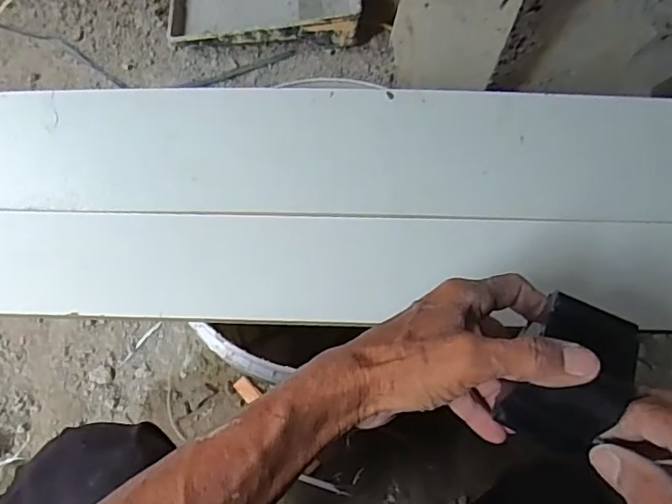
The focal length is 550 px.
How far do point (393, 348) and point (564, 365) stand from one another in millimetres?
83

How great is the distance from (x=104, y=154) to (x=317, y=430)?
0.363 meters

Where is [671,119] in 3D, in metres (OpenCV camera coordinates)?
(0.317, -0.126, 0.544)

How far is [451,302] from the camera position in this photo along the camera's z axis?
1.020 feet

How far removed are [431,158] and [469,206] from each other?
58 mm

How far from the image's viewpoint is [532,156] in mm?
526

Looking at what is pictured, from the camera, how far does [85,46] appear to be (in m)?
1.022

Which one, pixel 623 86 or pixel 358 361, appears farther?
pixel 623 86

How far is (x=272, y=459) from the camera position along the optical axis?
0.276m

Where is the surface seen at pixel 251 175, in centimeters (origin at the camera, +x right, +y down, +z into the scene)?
(-8.0, -7.2, 52.0)

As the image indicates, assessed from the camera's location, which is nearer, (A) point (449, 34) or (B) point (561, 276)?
(B) point (561, 276)

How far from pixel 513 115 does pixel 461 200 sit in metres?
0.098

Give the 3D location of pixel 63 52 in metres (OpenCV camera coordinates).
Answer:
(-0.512, -0.374, 1.015)

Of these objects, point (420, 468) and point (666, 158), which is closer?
point (666, 158)

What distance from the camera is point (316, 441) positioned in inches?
11.47

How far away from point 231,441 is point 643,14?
1076 mm

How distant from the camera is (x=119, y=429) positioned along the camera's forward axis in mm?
341

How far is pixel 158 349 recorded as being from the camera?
0.811 metres

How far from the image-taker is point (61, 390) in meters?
0.780

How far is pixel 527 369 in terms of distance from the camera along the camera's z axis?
0.275 m

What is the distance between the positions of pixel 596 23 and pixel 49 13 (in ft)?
3.366

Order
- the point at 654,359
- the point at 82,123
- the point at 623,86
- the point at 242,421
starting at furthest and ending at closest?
1. the point at 623,86
2. the point at 654,359
3. the point at 82,123
4. the point at 242,421

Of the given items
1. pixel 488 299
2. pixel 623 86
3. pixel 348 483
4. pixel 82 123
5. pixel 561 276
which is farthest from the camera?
pixel 623 86
